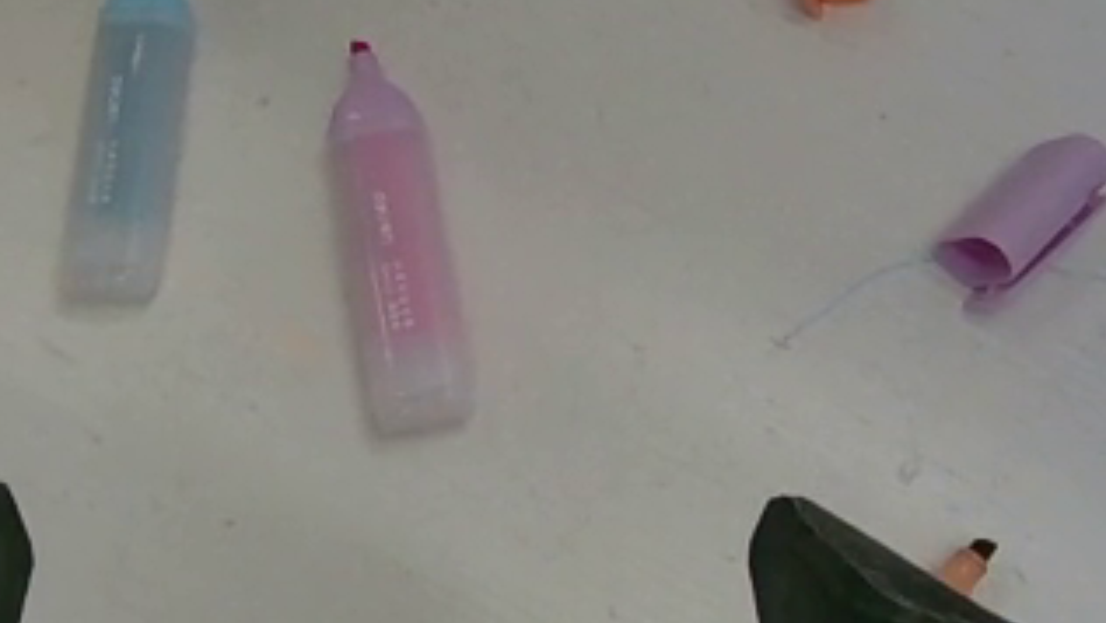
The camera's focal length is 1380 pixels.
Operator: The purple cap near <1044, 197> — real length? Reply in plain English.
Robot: In the real world, the longest dimension of the purple cap near <1044, 197> is about 42 millimeters.
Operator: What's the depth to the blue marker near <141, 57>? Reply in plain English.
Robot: The estimated depth of the blue marker near <141, 57> from the camera is 343 millimeters.
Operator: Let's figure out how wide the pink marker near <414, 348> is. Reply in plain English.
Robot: To fit around the pink marker near <414, 348>, the fingers should spread 23 millimeters.
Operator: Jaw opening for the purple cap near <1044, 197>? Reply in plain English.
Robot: The real width of the purple cap near <1044, 197> is roughly 20 millimeters.
